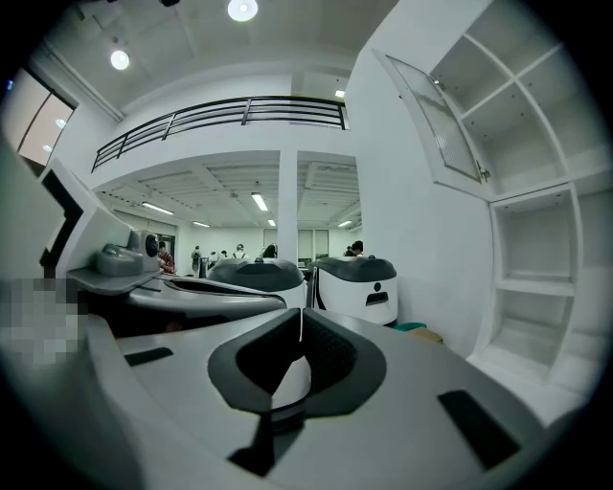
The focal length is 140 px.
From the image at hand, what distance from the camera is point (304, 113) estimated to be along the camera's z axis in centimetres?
188.1

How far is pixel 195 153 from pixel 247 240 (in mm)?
3175

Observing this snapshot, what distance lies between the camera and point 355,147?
5.477 feet

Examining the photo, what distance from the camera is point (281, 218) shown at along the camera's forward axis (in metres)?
1.527

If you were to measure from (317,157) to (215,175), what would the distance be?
6.489 feet

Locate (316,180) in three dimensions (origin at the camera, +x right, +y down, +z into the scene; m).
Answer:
(0.274, -1.153, 2.759)

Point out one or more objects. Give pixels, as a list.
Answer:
- cabinet door (441, 120)

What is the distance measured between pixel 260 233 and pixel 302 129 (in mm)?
3387

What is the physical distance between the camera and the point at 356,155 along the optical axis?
166.8 cm

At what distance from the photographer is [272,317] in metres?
0.088

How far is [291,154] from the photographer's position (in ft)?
5.278

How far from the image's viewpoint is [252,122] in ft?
5.941

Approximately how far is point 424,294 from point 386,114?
150.1cm

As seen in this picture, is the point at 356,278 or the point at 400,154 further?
the point at 400,154

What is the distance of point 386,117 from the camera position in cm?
97.1

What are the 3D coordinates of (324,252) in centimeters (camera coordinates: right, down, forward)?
(71.1, 46.5, 475.5)

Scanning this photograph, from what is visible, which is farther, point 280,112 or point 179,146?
point 280,112
